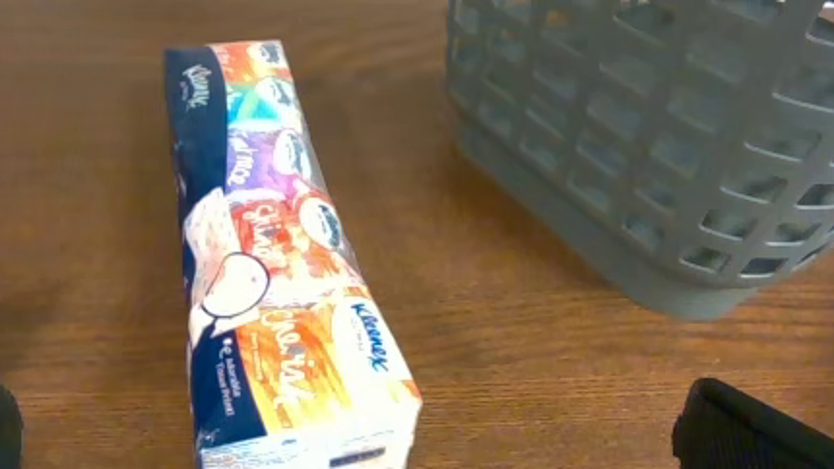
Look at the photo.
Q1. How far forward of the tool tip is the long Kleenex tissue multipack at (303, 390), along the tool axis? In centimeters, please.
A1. 8.7 centimeters.

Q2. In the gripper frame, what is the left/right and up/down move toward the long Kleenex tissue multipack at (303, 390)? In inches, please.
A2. Left by 0.9 inches and down by 3.0 inches.

